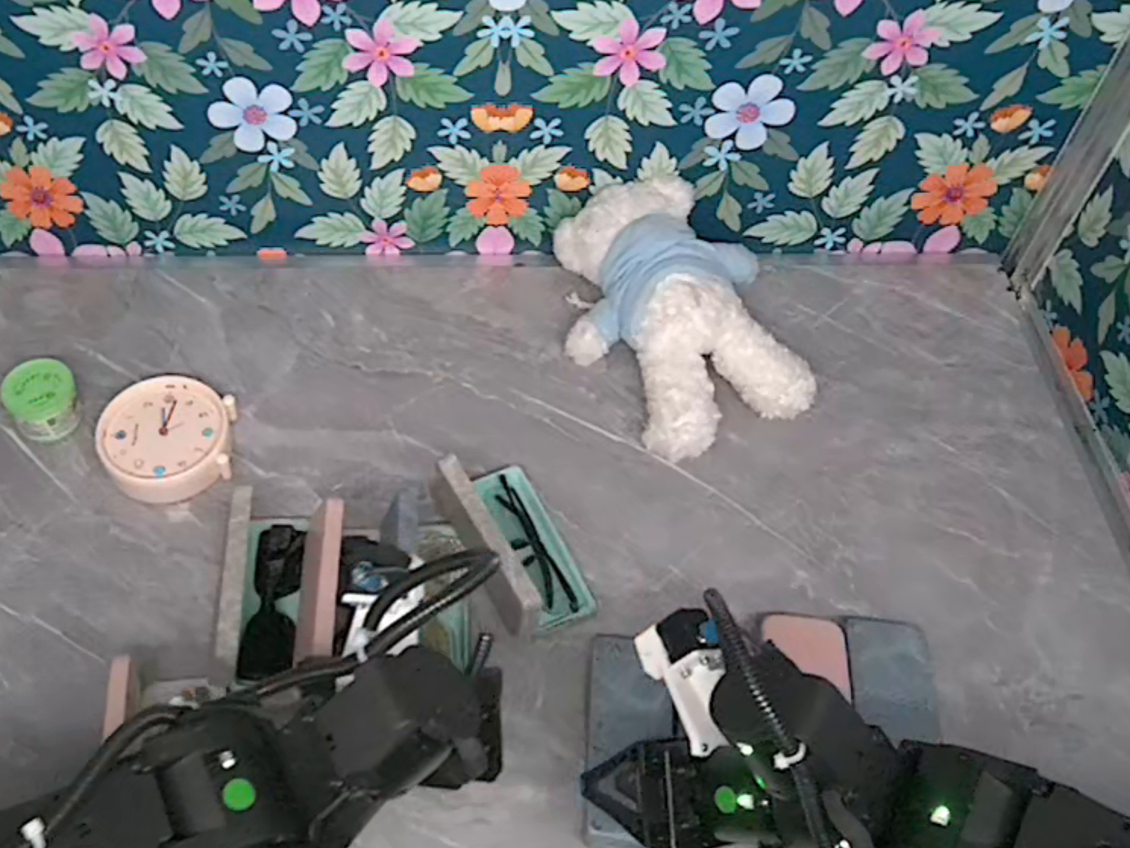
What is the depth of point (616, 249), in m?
1.123
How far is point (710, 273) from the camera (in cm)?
109.0
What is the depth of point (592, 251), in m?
1.148
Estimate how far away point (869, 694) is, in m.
0.883
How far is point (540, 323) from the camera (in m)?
1.167
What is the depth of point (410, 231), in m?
1.231
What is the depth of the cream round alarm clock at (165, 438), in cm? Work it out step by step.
Edge pixels: (165, 372), (165, 504)
Real size ≈ 13.1 cm
Apparent size = 504 - 372 = 132 px
Focal length ≈ 1110 px
Distance = focal length × real size / apparent size = 1110 × 13.1 / 132 = 110.2 cm
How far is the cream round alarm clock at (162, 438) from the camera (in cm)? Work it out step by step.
Edge pixels: (93, 438), (231, 438)
Real size ≈ 13.1 cm
Apparent size = 231 - 93 = 138 px
Distance = focal length × real size / apparent size = 1110 × 13.1 / 138 = 105.4 cm
